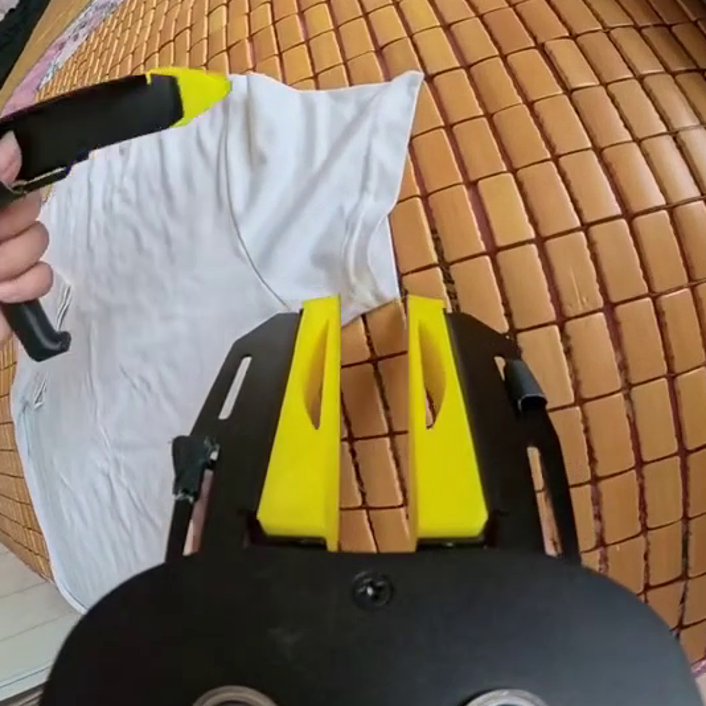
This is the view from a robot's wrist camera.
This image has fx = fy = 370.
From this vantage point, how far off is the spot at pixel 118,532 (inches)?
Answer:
approximately 11.2 in
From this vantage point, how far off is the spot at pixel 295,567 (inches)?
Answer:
approximately 2.1 in
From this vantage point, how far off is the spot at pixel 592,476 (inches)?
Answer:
approximately 5.9 in
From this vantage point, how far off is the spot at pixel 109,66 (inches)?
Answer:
approximately 12.4 in
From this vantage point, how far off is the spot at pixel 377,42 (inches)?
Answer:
approximately 7.3 in
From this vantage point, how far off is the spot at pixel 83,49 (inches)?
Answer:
approximately 14.5 in
